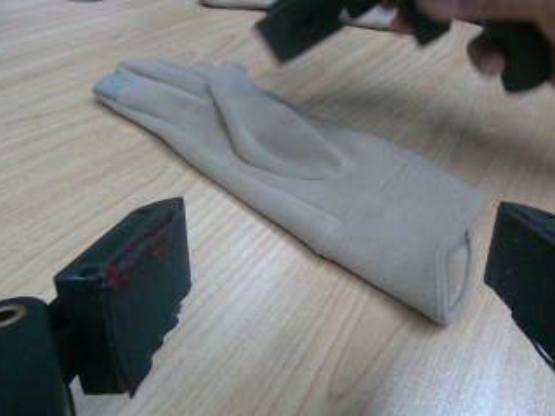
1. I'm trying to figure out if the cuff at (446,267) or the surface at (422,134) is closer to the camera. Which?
the cuff at (446,267)
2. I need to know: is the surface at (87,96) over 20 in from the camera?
nope
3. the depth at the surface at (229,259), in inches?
6.4 in
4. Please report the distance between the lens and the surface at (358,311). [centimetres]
14.8 cm
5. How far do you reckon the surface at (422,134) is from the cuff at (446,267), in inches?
4.7 in
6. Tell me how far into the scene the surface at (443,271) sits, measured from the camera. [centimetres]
14.4 cm
